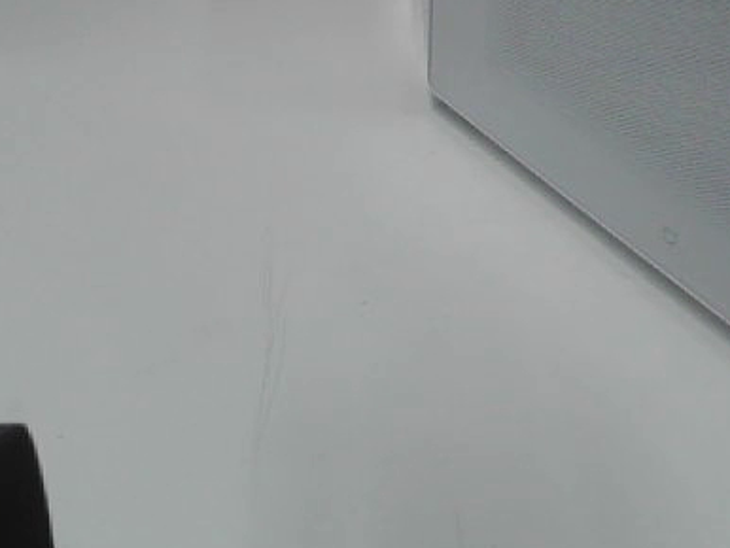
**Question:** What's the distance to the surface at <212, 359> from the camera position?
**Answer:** 43.3cm

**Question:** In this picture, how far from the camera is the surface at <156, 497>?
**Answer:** 39.2cm

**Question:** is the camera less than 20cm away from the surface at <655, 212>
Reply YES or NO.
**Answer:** NO

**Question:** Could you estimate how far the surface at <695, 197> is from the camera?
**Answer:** 40.1cm

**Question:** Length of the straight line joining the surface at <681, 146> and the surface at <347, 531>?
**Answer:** 21.3cm

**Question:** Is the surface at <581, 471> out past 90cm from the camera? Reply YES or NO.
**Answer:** NO

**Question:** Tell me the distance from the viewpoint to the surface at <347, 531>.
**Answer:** 37.7cm

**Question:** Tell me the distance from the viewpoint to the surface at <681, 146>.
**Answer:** 39.2cm

